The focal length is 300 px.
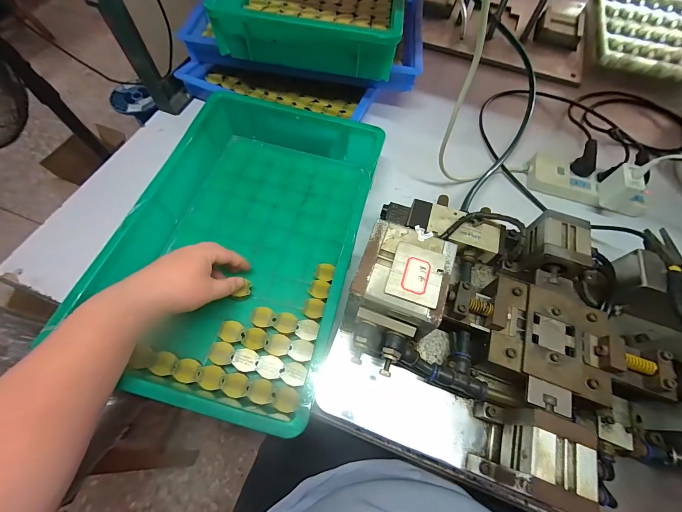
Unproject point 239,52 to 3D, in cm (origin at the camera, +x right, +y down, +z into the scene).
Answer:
(-16.4, -33.0, 47.9)

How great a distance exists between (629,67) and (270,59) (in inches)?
30.71

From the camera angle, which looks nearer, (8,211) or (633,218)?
(633,218)

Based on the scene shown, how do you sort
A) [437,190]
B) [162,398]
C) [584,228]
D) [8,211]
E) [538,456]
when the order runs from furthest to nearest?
[8,211], [437,190], [584,228], [162,398], [538,456]

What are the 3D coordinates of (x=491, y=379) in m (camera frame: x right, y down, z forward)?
(0.172, 0.141, 0.338)

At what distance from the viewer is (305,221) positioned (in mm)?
474

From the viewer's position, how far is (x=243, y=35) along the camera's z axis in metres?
0.452

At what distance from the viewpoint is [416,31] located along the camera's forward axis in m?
0.566

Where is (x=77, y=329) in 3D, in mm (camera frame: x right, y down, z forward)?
(-221, 62, 247)

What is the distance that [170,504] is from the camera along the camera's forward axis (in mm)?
864

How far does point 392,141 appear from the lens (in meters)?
0.575

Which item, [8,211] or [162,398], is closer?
[162,398]

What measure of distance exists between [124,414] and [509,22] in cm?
125.4

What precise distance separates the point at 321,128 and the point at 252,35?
16.7cm

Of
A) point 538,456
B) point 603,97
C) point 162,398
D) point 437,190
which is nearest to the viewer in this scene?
point 538,456

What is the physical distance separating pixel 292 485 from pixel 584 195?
63.0 cm

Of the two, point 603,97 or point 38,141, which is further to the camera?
point 38,141

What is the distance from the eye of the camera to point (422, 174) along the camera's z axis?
53.8 centimetres

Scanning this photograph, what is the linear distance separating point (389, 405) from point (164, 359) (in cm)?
34.9

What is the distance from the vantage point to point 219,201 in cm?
48.2

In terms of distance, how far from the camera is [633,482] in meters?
0.336

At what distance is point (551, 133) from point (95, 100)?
203.8 centimetres

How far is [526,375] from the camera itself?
29.0cm
